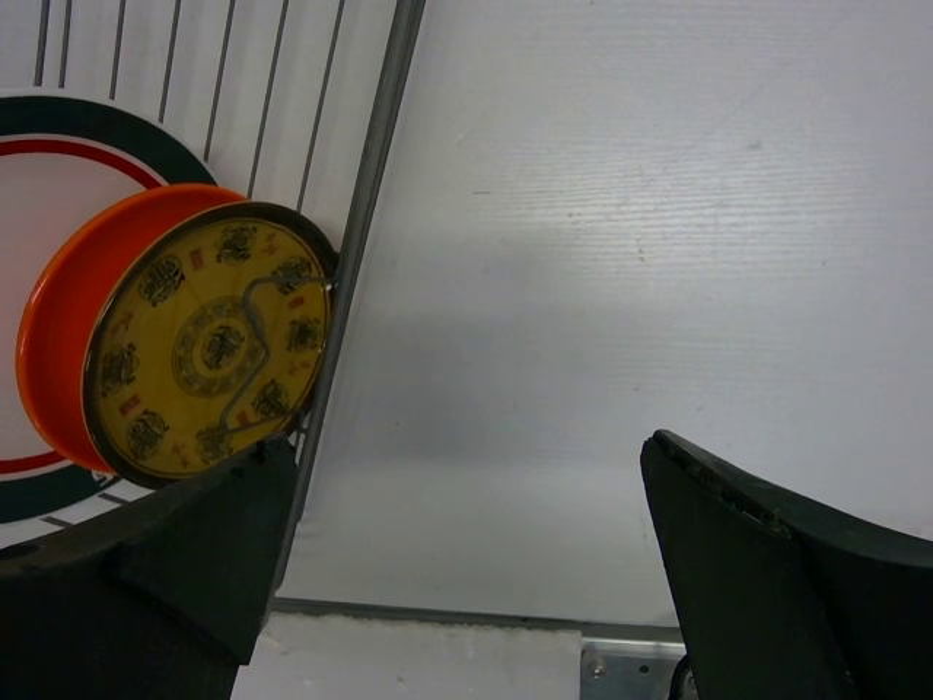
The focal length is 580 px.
- Measured only along the gripper's pointing direction, how far away from the fingertips is the yellow patterned plate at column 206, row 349? Use inches.
= 4.2
- Identify whether the yellow patterned plate is left or right of the gripper in the image.
= left
